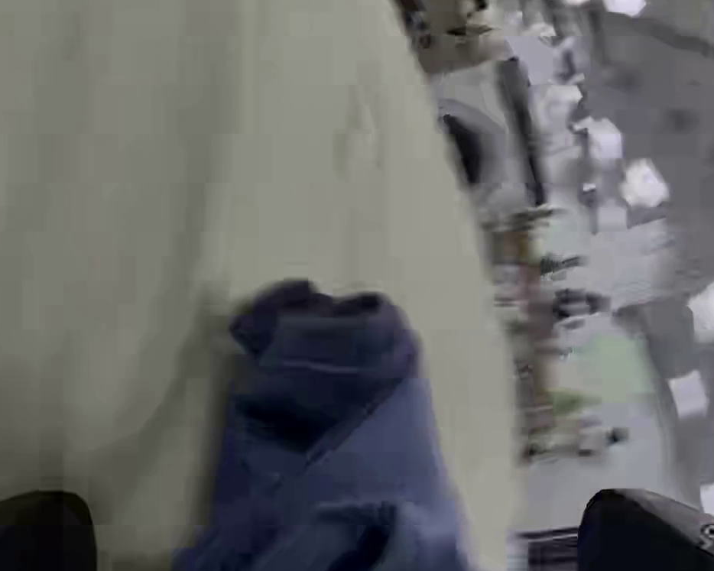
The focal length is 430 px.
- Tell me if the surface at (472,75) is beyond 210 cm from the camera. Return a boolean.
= False
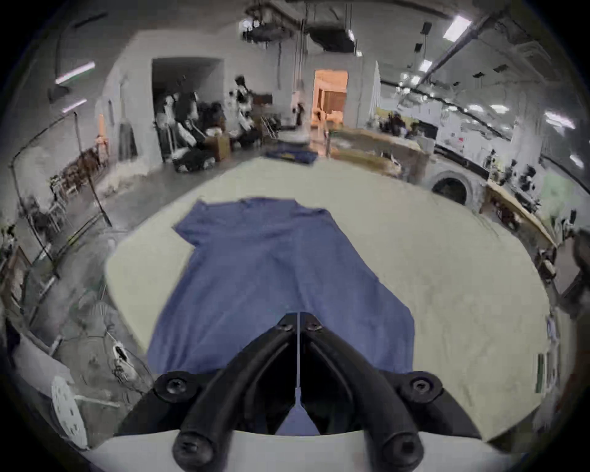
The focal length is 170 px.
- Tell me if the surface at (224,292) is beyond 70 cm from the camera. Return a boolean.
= False
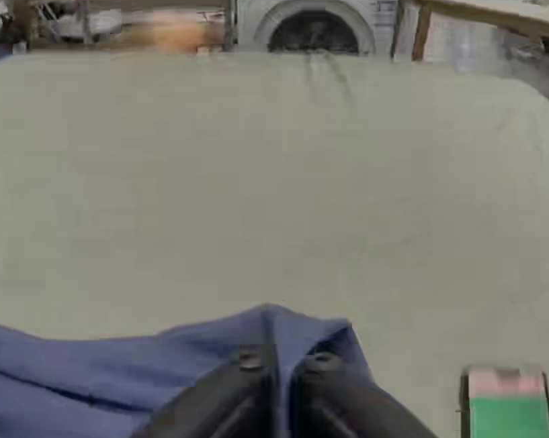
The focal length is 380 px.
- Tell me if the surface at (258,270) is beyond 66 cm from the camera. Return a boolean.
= False
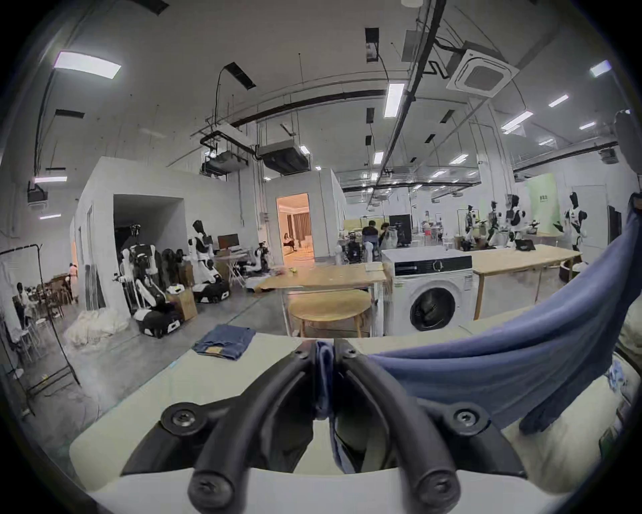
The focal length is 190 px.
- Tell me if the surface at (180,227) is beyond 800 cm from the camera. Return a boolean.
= False
